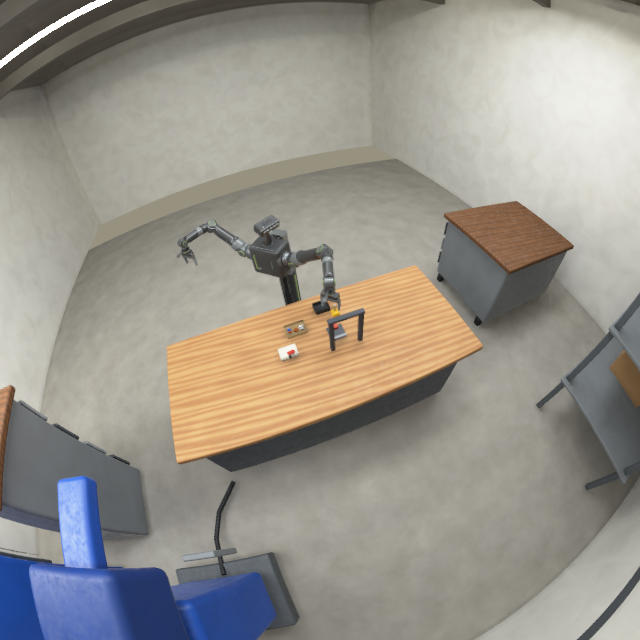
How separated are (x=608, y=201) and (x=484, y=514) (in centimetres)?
390.6

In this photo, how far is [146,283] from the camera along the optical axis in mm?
4128

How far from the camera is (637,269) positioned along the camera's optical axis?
2048 mm

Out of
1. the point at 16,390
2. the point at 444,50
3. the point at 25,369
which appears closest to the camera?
the point at 16,390

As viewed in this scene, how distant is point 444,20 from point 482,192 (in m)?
3.487

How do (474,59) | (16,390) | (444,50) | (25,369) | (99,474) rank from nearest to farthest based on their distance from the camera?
(99,474)
(16,390)
(25,369)
(474,59)
(444,50)

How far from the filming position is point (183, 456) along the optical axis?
5.227 ft

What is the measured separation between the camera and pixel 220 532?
194.1 centimetres

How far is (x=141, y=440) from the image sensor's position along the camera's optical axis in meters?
2.500

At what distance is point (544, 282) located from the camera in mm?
2932

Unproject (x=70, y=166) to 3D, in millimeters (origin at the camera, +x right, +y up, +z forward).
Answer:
(-6068, 3733, 4545)

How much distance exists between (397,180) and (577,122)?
398.5 centimetres

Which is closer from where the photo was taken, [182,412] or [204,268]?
[182,412]

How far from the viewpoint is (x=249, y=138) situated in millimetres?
6187

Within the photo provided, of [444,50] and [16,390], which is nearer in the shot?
[16,390]

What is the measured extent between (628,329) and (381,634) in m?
3.027

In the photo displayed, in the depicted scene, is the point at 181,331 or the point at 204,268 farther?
the point at 204,268

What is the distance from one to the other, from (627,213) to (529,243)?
1.663 m

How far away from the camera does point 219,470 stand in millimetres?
2317

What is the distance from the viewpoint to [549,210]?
320.7 centimetres

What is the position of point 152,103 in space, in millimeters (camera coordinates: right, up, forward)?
(-3816, 4932, 4581)

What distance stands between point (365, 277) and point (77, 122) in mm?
7412

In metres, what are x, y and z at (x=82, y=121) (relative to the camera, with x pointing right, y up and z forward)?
(-5.499, 4.596, 4.018)
